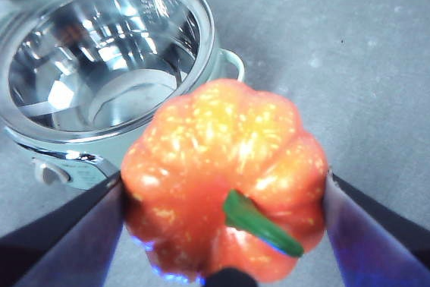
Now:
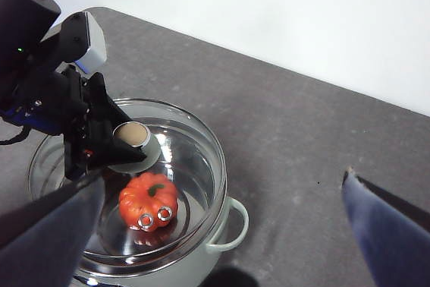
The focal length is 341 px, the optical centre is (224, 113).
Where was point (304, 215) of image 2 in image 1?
[324, 78]
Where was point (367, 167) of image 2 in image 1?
[405, 17]
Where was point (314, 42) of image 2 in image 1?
out of view
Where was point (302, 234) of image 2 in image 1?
[322, 98]
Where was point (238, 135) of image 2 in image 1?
[241, 0]
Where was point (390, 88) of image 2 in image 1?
out of view
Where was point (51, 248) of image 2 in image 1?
on the gripper
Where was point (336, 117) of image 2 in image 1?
out of view
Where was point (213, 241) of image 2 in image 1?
hidden
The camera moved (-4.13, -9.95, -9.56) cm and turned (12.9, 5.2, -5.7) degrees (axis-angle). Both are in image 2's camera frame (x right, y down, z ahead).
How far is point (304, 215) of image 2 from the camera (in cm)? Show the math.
Same point in image 1: (324, 78)
Lens distortion: small
Without the rotation = (324, 78) rotated by (-12.9, -5.2, 5.7) degrees = (291, 163)
Disparity in y = 163 - 215 = -52 px
Pixels from centre = 163 - 113 = 50 px
Depth = (focal length · move down - pixels from centre · move ahead) / disparity = (341 · (-9.95) - 50 · (-9.56)) / (-52) = (-3392.95 - (-478)) / (-52) = -2914.95 / (-52) = 56.1 cm
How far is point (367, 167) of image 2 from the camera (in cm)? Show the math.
Same point in image 1: (405, 17)
Lens distortion: small
Without the rotation = (405, 17) rotated by (-12.9, -5.2, 5.7) degrees = (367, 114)
Disparity in y = 114 - 167 = -53 px
Pixels from centre = 114 - 113 = 1 px
Depth = (focal length · move down - pixels from centre · move ahead) / disparity = (341 · (-9.95) - 1 · (-9.56)) / (-53) = (-3392.95 - (-9.56)) / (-53) = -3383.39 / (-53) = 63.8 cm
